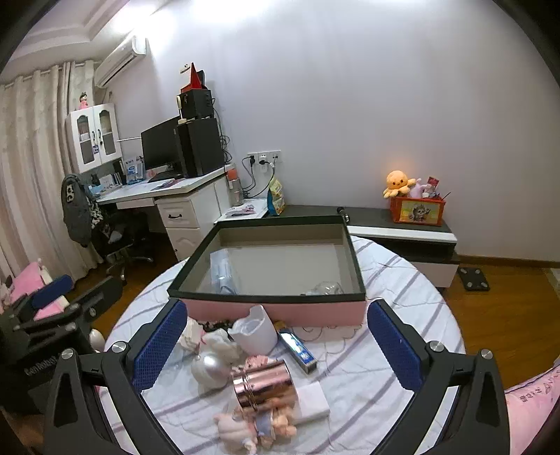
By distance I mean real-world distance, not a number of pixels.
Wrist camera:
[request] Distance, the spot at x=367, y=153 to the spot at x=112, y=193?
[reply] 2.23 metres.
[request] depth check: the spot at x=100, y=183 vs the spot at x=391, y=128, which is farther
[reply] The spot at x=100, y=183.
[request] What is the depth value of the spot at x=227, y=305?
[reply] 0.27 metres.
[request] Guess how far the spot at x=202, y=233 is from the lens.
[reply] 1.26 metres.
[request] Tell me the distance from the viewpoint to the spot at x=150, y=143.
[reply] 1.50 metres.
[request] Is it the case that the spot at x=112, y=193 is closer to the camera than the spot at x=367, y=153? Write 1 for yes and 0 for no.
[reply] 0
